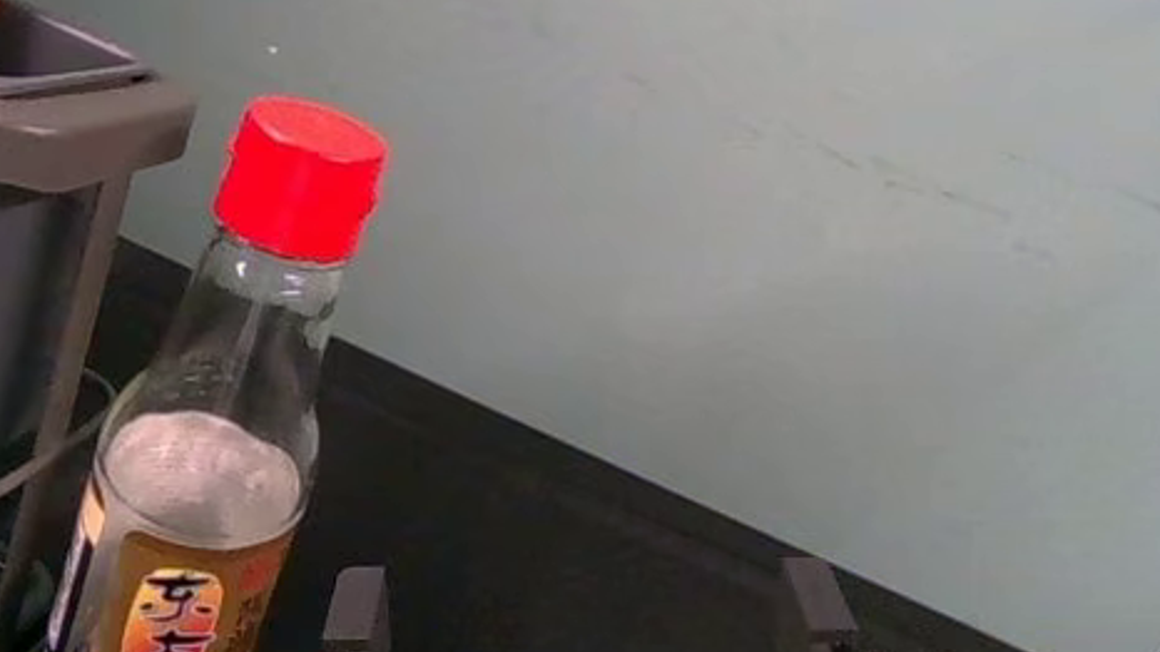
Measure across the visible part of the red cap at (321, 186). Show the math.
Real span ≈ 3.0 cm
Endpoints: (230, 159), (375, 202)
Span in pixels = sqrt((375 - 230)^2 + (202 - 159)^2) = 151 px
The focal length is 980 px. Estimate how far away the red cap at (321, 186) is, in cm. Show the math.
Distance = focal length * real span / span in pixels = 980 * 3.0 / 151 = 19.5 cm
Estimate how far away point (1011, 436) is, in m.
0.75
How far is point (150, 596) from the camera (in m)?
0.21
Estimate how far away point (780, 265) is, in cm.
74.2
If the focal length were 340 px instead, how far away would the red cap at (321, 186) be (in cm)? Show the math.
Distance = focal length * real span / span in pixels = 340 * 3.0 / 151 = 6.8 cm
